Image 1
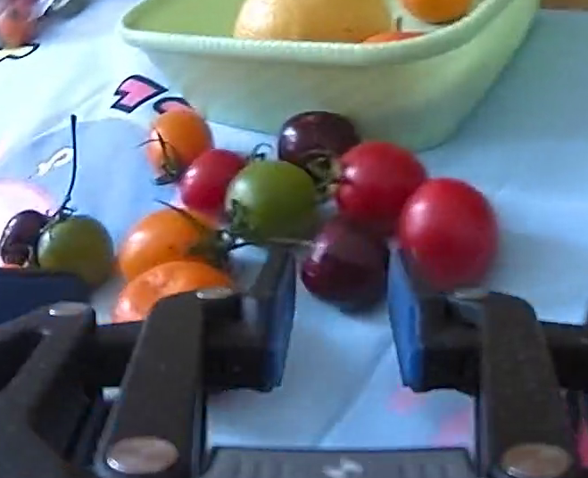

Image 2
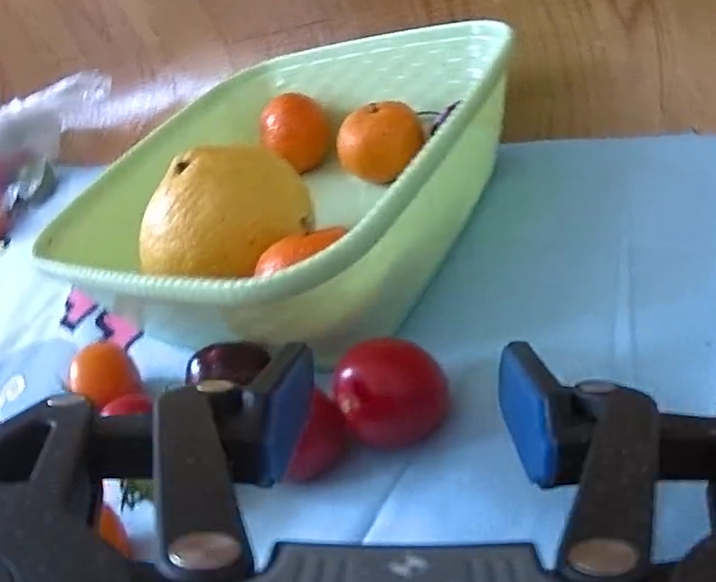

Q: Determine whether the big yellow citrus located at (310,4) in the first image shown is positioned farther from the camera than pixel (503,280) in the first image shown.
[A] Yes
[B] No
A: A
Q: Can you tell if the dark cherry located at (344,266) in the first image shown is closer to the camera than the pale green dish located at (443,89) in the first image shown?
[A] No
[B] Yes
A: B
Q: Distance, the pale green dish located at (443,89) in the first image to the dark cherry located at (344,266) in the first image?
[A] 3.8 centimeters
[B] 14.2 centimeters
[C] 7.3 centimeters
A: C
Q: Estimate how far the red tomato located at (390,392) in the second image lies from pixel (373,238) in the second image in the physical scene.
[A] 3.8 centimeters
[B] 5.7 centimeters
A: A
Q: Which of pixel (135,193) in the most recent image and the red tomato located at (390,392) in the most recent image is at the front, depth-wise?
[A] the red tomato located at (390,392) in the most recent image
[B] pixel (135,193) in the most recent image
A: A
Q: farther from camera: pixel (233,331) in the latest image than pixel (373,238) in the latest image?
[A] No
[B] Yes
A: B
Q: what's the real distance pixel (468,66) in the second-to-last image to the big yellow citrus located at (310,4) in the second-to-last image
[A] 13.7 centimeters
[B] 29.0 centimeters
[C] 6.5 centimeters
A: C
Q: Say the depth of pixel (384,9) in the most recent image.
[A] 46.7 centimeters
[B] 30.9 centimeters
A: B
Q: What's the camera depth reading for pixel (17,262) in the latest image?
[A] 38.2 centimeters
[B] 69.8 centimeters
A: A
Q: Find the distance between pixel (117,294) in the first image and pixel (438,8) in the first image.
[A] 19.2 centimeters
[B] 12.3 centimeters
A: A
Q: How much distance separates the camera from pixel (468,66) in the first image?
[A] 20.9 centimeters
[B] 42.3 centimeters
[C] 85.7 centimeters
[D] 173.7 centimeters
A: A
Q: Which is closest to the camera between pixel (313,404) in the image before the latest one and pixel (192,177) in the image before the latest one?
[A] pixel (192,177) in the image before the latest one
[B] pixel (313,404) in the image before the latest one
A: B
